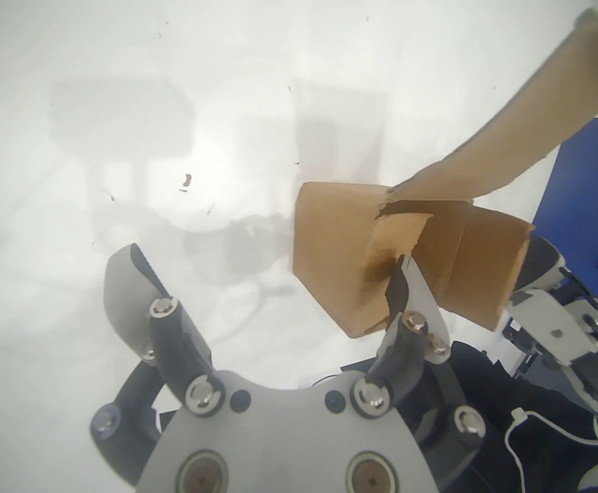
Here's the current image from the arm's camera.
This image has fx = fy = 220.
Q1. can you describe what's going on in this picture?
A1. a two-fingered grey and black gripper is reaching over a white surface, with its right finger at an open brown cardboard box. the box's flaps are spread out, and there are a few small dark specks on the surface. off to the right there's some other equipment, a white cable and a patch of blue.

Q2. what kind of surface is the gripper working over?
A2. a plain white surface

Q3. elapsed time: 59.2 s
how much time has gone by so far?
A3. 59.2 seconds have gone by.

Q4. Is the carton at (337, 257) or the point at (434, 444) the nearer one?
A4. The closer one is the point at (434, 444).

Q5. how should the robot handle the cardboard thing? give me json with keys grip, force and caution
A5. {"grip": "pinch one wall or flap between the two fingers", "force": "light to moderate", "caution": "thin cardboard can bend or tear, and the loose flaps may catch on things"}

